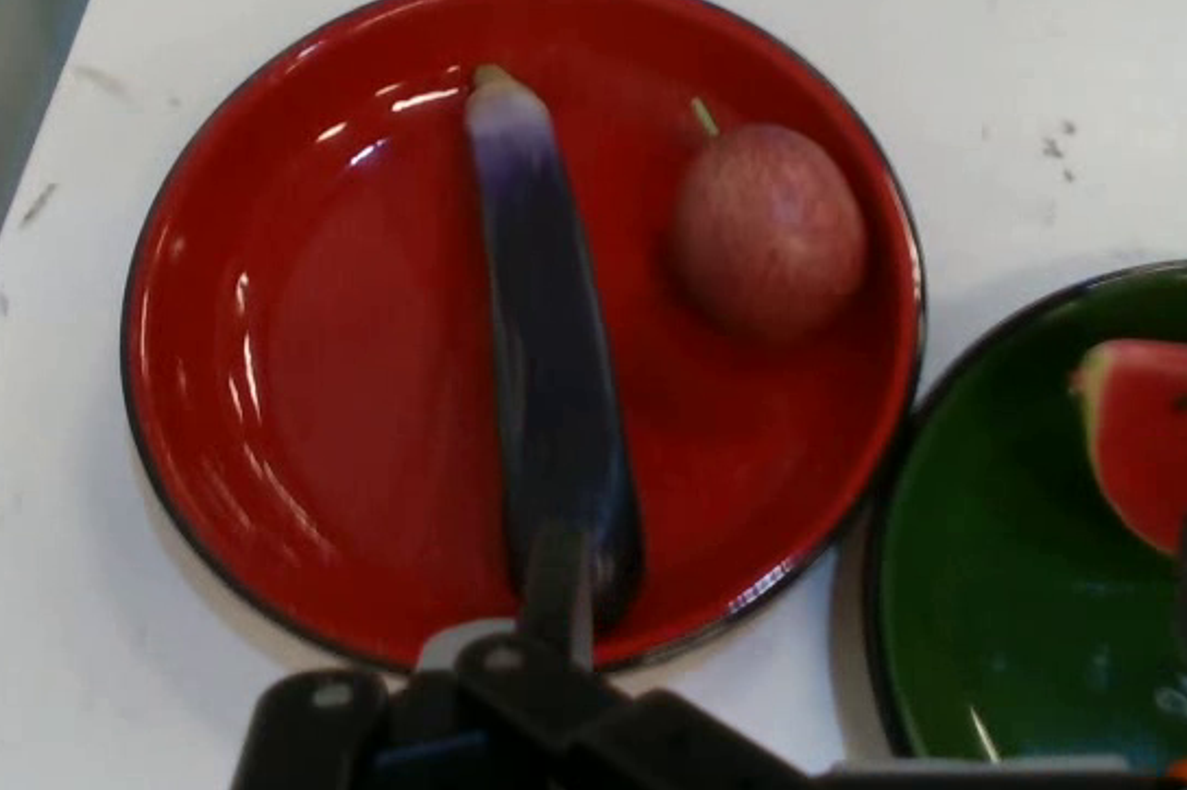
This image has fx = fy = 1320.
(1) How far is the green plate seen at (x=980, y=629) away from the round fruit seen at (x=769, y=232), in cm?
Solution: Approximately 12.8 centimeters
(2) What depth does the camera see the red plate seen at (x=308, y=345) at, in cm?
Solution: Approximately 43.1 centimeters
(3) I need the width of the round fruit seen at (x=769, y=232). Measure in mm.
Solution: Approximately 57 millimeters
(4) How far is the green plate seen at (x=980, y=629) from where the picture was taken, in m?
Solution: Approximately 0.376 meters
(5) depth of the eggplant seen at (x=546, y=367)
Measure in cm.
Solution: Approximately 38.3 centimeters
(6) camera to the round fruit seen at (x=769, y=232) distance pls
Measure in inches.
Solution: Approximately 15.0 inches
